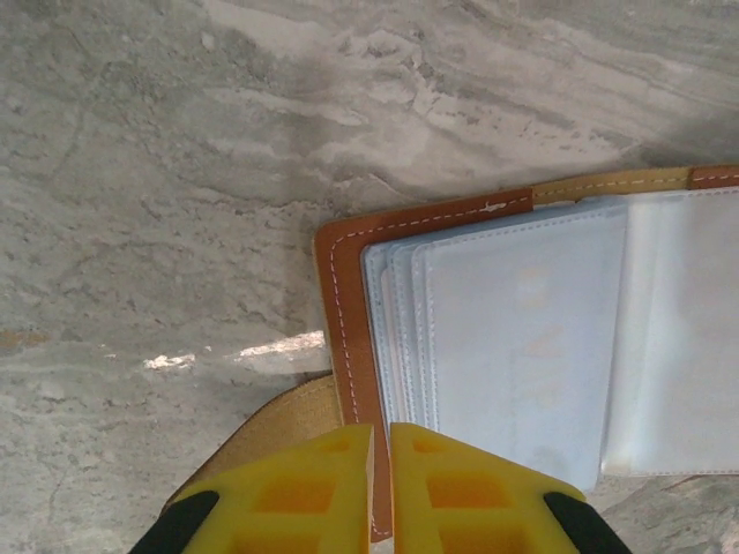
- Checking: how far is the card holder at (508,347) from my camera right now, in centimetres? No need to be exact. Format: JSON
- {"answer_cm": 12}
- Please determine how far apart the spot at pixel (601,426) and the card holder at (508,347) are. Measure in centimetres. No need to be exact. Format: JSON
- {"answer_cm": 5}
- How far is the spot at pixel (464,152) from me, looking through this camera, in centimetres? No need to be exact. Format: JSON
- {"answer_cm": 11}
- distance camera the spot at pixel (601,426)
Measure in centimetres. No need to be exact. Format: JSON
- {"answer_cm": 14}
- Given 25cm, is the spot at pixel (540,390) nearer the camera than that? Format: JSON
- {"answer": true}
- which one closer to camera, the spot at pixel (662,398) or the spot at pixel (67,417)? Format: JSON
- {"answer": "spot at pixel (67,417)"}
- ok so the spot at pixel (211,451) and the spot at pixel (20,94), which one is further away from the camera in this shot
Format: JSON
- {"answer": "spot at pixel (211,451)"}
